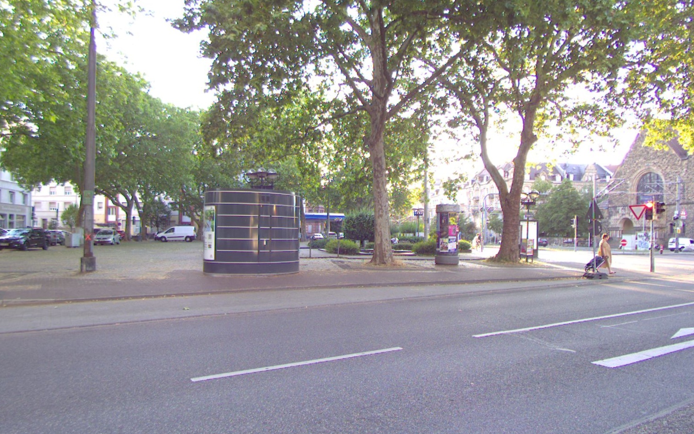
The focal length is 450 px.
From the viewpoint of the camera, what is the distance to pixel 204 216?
47.5 ft

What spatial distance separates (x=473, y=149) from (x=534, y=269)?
14.0 meters

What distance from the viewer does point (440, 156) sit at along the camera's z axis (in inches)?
1275

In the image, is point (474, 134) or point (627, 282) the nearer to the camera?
point (627, 282)

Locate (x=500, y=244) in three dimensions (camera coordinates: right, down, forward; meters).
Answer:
(7.93, 1.37, 23.91)

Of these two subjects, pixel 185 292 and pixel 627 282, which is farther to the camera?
pixel 627 282

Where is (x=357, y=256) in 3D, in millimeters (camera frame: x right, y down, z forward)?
(484, 1967, 23179)

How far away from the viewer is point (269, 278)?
13.7 m

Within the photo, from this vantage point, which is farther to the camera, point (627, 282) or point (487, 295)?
point (627, 282)

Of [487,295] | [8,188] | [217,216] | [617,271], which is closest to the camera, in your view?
[487,295]

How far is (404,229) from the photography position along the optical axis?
46.8m

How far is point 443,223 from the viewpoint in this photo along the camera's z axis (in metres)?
21.6

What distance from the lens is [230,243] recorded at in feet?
46.7

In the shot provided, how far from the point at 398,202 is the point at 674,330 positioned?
5394 cm

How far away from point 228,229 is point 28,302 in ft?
19.6

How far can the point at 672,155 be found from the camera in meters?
72.5

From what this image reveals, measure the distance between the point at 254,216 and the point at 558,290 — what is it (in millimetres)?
9221

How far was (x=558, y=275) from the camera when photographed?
17349 millimetres

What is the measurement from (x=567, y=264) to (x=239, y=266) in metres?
16.1

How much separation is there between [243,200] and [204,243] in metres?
1.90

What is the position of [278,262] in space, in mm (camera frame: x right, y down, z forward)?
(-2323, 1461, 14870)

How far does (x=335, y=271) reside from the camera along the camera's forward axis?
1565 cm

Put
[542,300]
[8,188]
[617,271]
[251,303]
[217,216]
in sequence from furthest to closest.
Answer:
1. [8,188]
2. [617,271]
3. [217,216]
4. [542,300]
5. [251,303]
